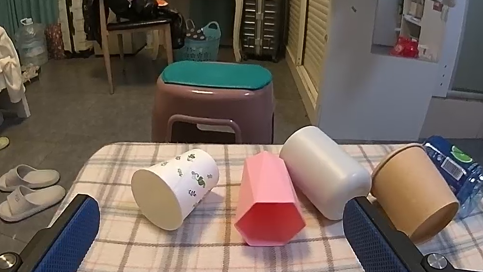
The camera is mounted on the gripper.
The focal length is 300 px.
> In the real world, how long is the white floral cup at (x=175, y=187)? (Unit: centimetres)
Roughly 9.6 centimeters.
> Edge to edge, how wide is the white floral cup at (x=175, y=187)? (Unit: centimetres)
Roughly 6.0 centimeters.
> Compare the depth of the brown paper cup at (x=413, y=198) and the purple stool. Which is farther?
The purple stool.
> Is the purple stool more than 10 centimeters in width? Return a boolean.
True
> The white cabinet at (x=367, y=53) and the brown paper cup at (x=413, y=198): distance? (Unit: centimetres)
Roughly 105.6 centimeters.
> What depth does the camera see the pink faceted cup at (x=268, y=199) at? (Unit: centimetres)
Roughly 25.7 centimeters.
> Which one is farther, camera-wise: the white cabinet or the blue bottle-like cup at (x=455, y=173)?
The white cabinet.
